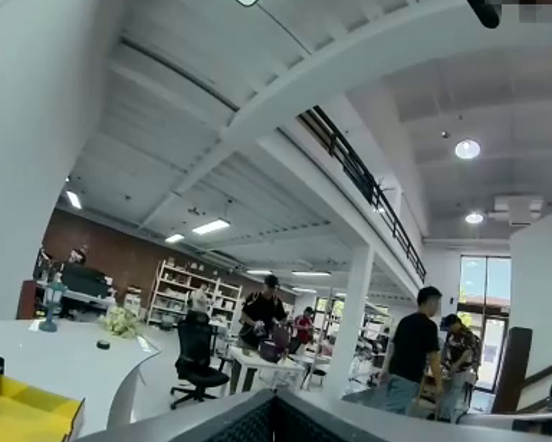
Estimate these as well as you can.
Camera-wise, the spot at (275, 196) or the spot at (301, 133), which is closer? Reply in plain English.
Of the two, the spot at (275, 196) and the spot at (301, 133), the one nearest the camera is the spot at (301, 133).
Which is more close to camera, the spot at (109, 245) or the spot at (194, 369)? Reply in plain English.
For the spot at (109, 245) versus the spot at (194, 369), closer to the camera is the spot at (194, 369).
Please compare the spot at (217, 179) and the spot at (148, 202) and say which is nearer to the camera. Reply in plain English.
Between the spot at (217, 179) and the spot at (148, 202), the one that comes first in depth is the spot at (217, 179).
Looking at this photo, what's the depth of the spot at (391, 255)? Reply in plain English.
Relative to the camera, the spot at (391, 255) sits at a depth of 3.89 m.
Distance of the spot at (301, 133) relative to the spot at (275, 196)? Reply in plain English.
The Euclidean distance from the spot at (275, 196) to the spot at (301, 133) measures 1.14 m.
